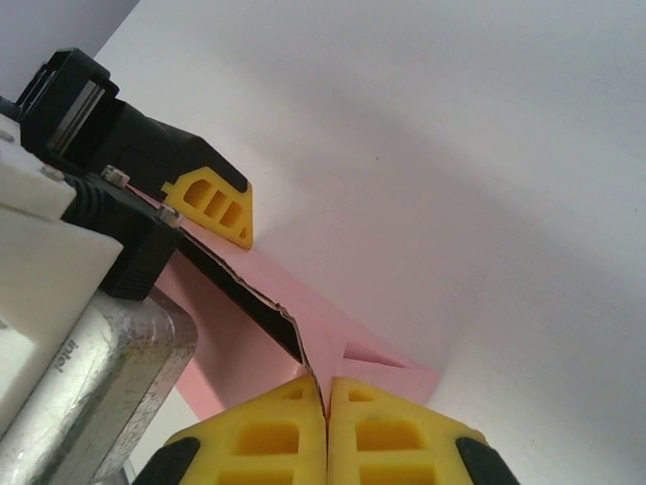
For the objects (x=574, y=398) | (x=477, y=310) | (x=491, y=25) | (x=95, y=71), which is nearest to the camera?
(x=95, y=71)

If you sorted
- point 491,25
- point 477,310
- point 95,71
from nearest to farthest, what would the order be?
point 95,71 → point 477,310 → point 491,25

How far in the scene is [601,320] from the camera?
0.17 meters

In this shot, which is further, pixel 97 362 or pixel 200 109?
pixel 200 109

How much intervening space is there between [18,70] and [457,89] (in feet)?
2.04

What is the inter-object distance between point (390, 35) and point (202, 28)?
0.24 metres

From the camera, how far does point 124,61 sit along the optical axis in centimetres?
48.6

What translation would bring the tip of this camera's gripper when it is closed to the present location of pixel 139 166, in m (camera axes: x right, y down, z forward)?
(-0.062, -0.061, 0.036)

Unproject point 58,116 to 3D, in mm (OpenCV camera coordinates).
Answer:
(-77, -36, 113)

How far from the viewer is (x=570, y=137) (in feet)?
0.65

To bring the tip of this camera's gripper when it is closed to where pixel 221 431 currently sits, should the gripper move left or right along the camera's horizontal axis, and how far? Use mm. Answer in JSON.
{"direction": "left", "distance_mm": 18}

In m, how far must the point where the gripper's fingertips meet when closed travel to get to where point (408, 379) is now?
0.10

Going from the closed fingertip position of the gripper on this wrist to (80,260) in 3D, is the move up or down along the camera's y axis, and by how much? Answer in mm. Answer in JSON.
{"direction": "up", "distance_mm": 33}

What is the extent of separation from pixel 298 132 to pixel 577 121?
17.7 centimetres

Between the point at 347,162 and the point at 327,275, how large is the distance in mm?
78

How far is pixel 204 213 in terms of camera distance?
16.3 centimetres

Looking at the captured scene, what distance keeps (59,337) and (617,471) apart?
7.43 inches

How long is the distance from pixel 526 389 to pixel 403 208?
0.364 ft

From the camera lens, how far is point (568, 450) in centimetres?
15.6

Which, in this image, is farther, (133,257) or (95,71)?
(95,71)

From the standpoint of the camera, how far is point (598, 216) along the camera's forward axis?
18.0 cm

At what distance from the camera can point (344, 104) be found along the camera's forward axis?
281 millimetres

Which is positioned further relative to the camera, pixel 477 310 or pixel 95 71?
pixel 477 310

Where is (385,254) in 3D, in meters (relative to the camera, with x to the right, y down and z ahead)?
(0.034, 0.007, 0.225)

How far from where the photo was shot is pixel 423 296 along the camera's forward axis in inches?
8.10

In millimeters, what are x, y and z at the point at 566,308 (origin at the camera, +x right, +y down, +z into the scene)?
(107, 29, 173)

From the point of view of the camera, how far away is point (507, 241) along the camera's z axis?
19.6 cm
